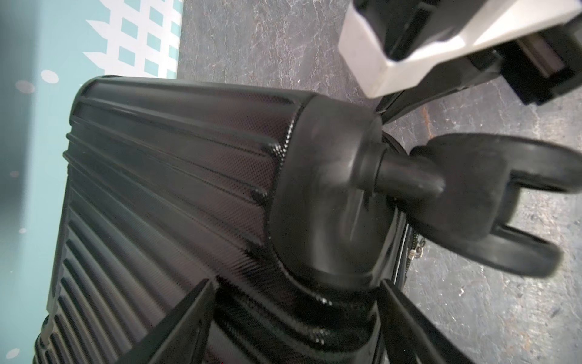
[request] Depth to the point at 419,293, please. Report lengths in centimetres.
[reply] 23.5 centimetres.
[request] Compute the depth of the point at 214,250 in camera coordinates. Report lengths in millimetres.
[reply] 102 millimetres.
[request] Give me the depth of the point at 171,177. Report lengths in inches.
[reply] 4.9 inches.
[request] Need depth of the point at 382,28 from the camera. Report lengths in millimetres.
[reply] 68 millimetres.
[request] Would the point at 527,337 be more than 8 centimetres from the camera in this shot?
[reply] Yes.
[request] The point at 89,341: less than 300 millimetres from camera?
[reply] Yes.
